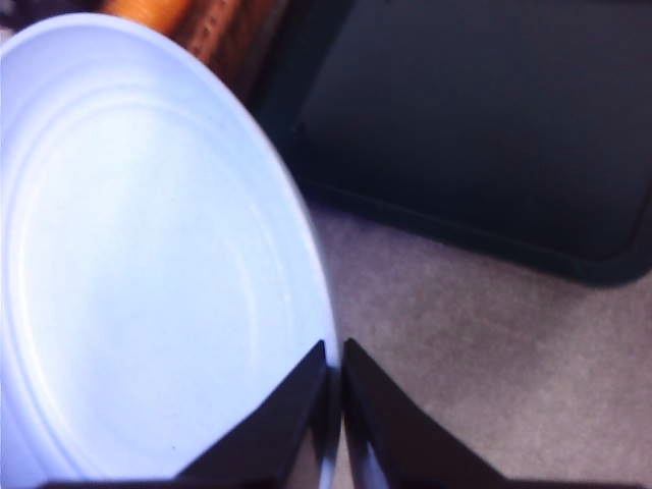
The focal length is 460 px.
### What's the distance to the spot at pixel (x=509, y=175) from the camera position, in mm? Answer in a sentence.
The spot at pixel (x=509, y=175) appears at a camera distance of 252 mm.

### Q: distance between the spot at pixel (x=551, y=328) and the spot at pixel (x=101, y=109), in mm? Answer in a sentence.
Measured in 3D, the distance from the spot at pixel (x=551, y=328) to the spot at pixel (x=101, y=109) is 221 mm.

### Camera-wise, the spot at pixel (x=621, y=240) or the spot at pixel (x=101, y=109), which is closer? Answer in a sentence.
The spot at pixel (x=621, y=240) and the spot at pixel (x=101, y=109) differ in depth, and the closer of them is the spot at pixel (x=101, y=109).

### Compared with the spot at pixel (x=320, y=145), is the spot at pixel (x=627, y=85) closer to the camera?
yes

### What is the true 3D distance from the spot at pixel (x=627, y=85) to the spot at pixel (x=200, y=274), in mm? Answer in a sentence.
The direct distance between the spot at pixel (x=627, y=85) and the spot at pixel (x=200, y=274) works out to 232 mm.

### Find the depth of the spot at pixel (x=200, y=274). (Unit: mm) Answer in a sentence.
The spot at pixel (x=200, y=274) appears at a camera distance of 161 mm.

